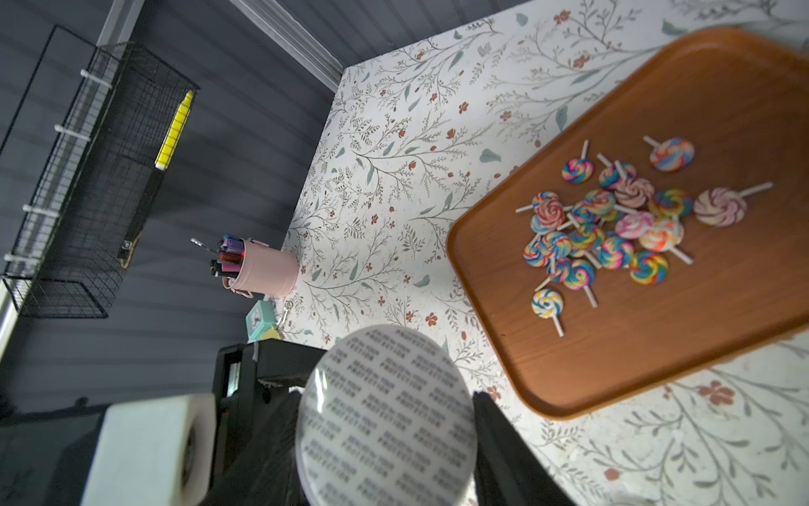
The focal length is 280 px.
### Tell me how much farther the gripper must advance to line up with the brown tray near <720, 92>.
8.0 inches more.

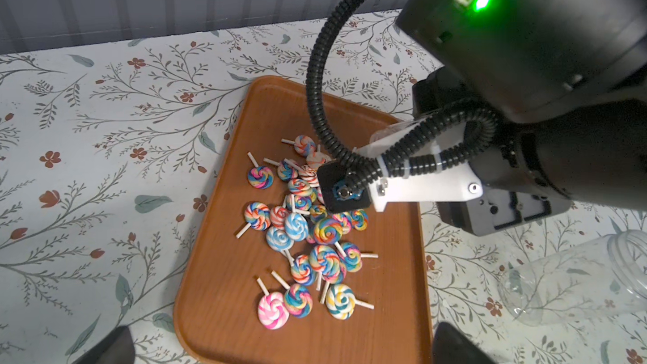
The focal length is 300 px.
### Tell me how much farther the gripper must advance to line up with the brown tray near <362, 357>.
3.8 inches more.

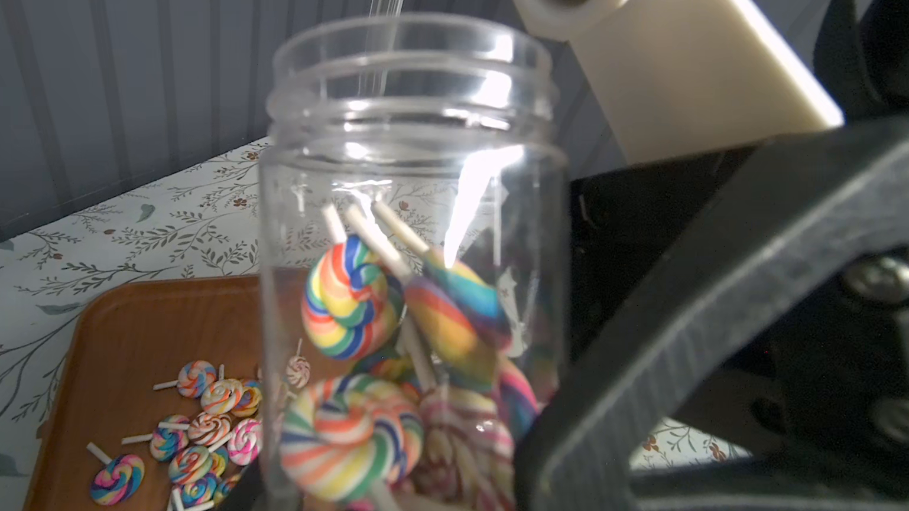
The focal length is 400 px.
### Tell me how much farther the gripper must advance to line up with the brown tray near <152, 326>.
7.4 inches more.

